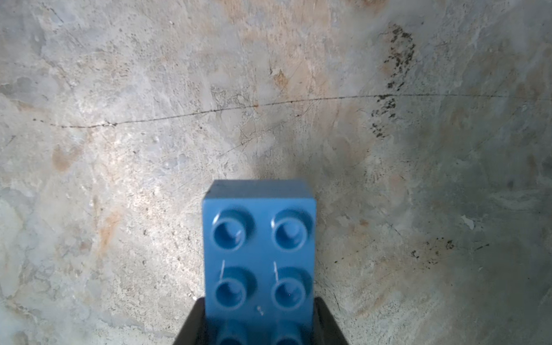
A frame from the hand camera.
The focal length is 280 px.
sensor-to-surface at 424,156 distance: 0.170 m.
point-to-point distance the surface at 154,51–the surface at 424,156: 0.160 m.
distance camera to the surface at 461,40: 0.160 m.
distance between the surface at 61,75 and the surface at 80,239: 0.083 m.
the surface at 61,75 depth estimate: 0.130 m.
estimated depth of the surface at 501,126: 0.174 m.
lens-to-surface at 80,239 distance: 0.148 m.
